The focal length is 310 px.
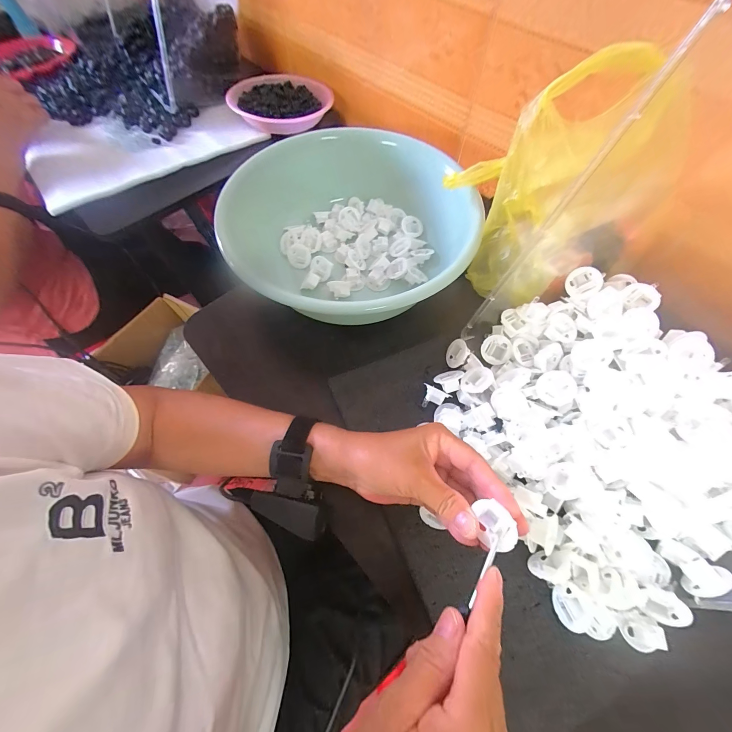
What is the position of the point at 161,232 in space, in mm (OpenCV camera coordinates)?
(-362, -237, 551)

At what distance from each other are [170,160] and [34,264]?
11.94 inches

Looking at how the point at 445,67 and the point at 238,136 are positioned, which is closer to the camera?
the point at 445,67

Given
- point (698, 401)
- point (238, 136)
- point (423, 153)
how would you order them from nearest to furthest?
point (698, 401) → point (423, 153) → point (238, 136)

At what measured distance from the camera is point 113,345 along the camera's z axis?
0.589 meters

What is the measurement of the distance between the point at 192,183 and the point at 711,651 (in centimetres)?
83.8

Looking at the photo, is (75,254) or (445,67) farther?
(75,254)

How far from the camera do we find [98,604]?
0.616 ft

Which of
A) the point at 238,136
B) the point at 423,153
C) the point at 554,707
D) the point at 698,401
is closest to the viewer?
the point at 554,707

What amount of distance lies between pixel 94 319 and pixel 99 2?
73.2 centimetres

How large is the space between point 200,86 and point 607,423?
84.4cm

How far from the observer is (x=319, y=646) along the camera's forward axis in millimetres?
366

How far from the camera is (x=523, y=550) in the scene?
0.284 metres

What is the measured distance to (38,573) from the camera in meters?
0.168

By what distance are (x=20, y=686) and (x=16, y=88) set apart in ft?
2.705

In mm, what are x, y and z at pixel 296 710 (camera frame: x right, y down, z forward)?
(-75, 374, 338)

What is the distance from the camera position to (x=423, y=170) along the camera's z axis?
0.459m

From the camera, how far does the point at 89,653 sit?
0.175 meters

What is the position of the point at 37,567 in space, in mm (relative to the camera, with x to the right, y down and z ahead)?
(-178, 109, 169)

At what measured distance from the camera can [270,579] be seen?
36.8 cm

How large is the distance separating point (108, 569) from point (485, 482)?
26.0 cm

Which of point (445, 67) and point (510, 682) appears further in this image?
point (445, 67)

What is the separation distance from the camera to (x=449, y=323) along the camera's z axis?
43.3cm
